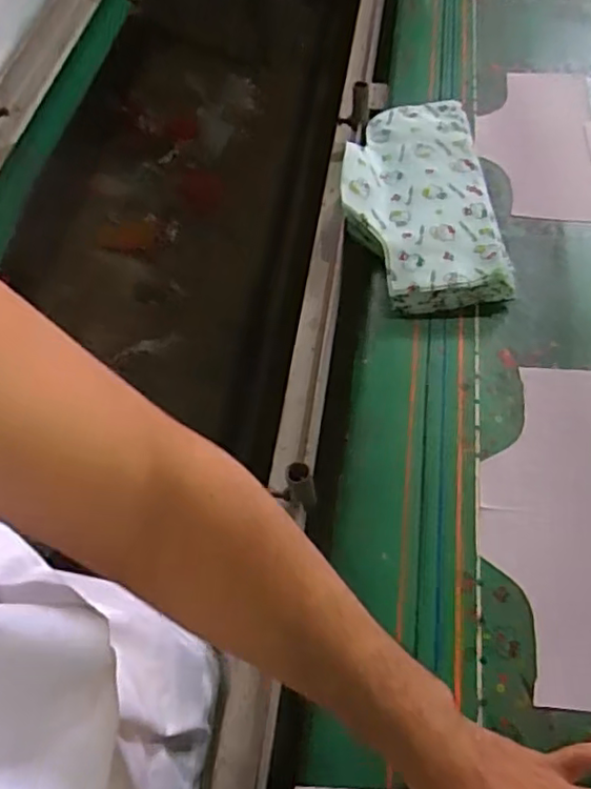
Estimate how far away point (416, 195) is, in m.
0.74
